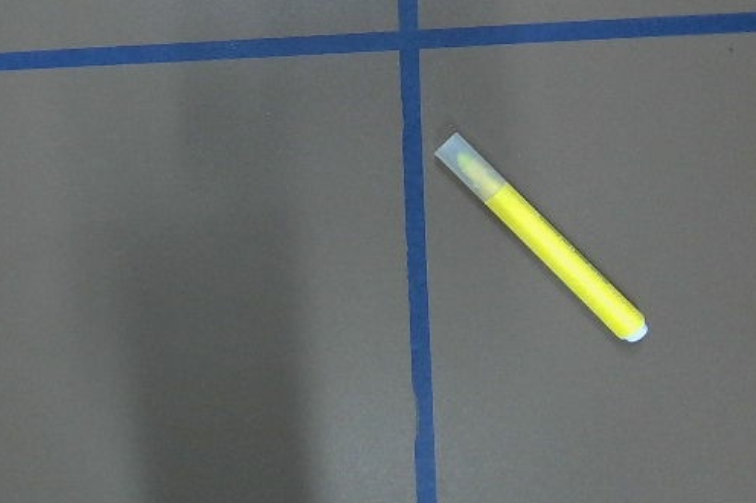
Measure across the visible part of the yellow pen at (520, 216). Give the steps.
Real size ≈ 13.4 cm
Edges: (446, 142), (642, 338)
Size in pixels = sqrt((642 - 446)^2 + (338 - 142)^2) = 277 px
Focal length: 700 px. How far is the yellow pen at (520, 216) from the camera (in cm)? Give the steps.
Depth = focal length * real size / size in pixels = 700 * 13.4 / 277 = 33.9 cm
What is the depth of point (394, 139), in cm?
36.6
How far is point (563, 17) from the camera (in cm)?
36.1
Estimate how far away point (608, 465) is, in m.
0.35
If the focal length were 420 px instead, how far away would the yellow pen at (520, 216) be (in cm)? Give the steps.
Depth = focal length * real size / size in pixels = 420 * 13.4 / 277 = 20.3 cm
